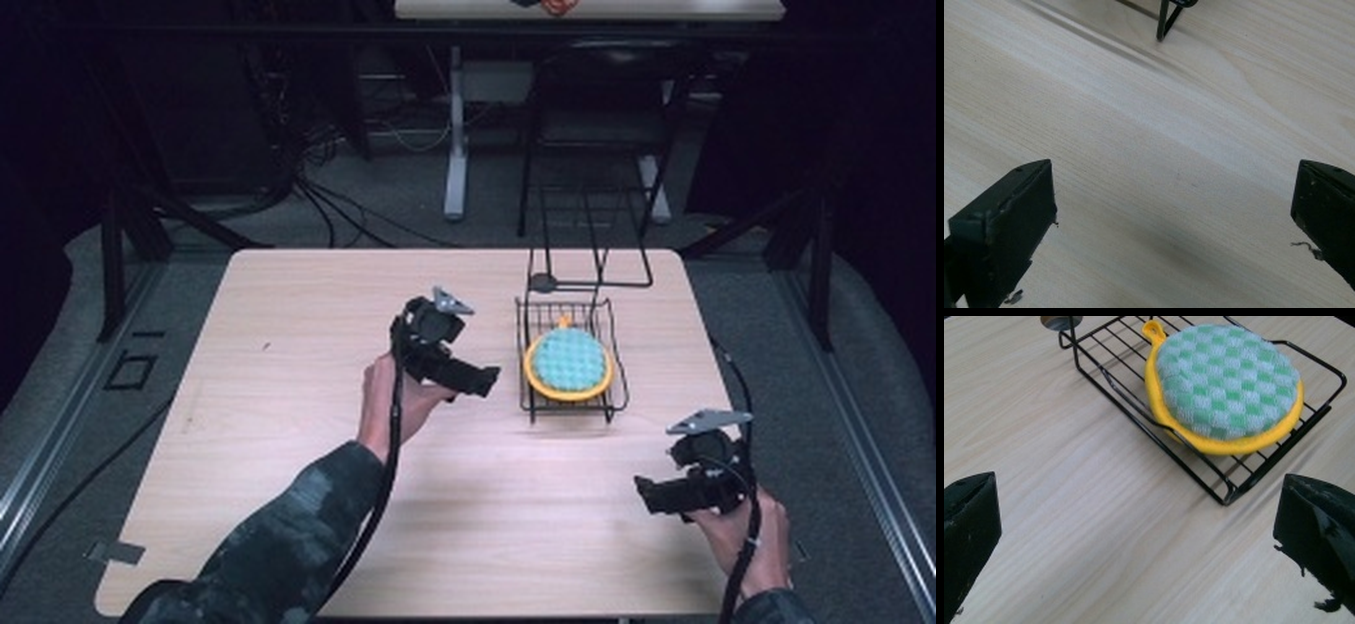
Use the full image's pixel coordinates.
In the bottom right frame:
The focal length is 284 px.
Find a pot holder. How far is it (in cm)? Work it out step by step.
Location: (1226, 383)
Edge pixels: (1146, 385), (1303, 394)
Size in pixels = √((1303 - 1146)² + (394 - 385)²) = 157 px
Real size ≈ 11.9 cm
Distance from the camera = focal length × real size / size in pixels = 284 × 11.9 / 157 = 21.5 cm
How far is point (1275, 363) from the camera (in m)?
0.212
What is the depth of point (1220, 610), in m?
0.196
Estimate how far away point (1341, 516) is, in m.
0.068
